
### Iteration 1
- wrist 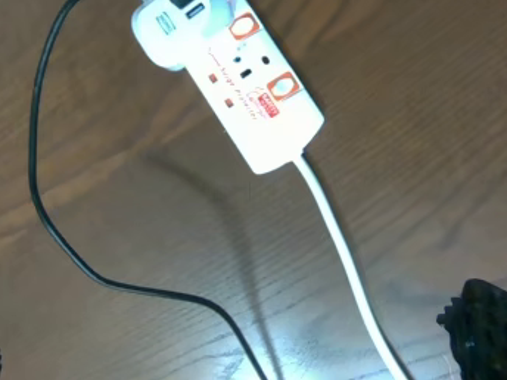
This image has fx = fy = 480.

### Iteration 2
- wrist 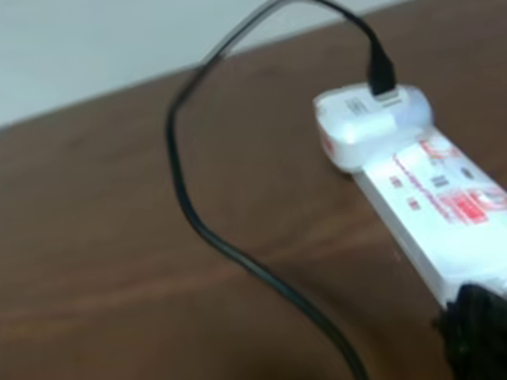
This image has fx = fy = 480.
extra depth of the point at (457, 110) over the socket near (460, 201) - 11 centimeters
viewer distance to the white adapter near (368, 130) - 31 centimeters
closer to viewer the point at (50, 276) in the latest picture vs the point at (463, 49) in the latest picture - The point at (50, 276) in the latest picture
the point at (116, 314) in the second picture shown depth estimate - 31 centimeters
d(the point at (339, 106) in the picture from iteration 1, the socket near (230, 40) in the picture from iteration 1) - 10 centimeters
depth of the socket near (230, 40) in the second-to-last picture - 35 centimeters
